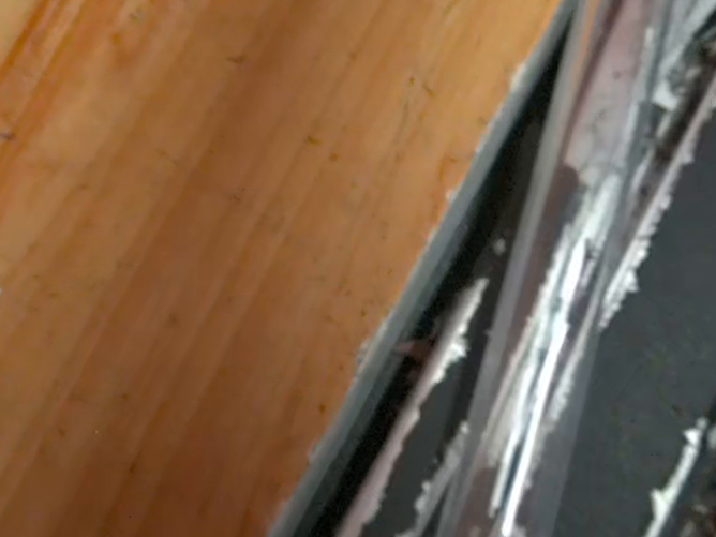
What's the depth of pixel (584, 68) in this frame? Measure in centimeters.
10.9 centimeters
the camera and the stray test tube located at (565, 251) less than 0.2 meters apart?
yes
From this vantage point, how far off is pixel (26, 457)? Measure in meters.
0.108 meters
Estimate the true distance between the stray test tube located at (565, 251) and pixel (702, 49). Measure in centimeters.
3.7 centimeters
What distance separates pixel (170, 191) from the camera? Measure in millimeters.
112 millimeters
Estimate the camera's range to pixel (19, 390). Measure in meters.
0.110 meters
